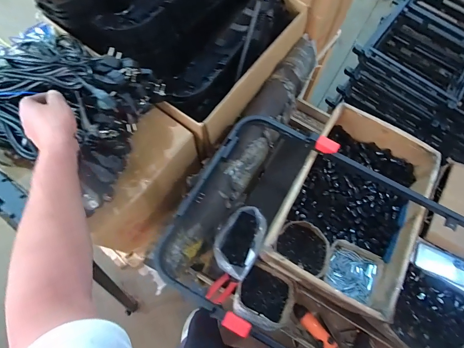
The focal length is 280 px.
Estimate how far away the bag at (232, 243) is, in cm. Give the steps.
Edges: (258, 209), (222, 270)
Physical size ≈ 20.6 cm
Size in pixels = sqrt((258 - 222)^2 + (270 - 209)^2) = 71 px
Distance from the camera = focal length * physical size / size in pixels = 280 * 20.6 / 71 = 81.2 cm
